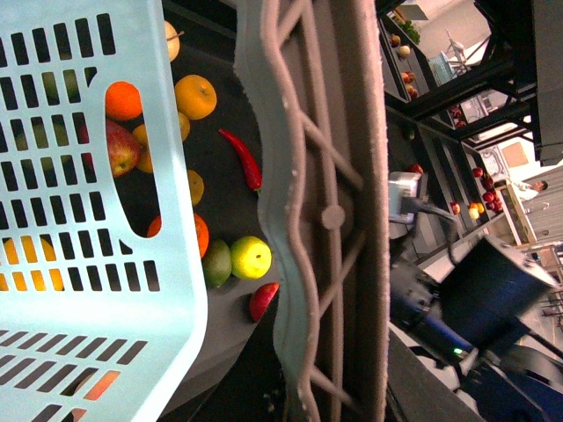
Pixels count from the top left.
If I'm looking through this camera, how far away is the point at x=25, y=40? 23 centimetres
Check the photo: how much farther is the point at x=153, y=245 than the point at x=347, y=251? 17 centimetres
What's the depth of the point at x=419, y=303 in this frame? 28 centimetres
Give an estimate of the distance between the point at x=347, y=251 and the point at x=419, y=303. 24 centimetres
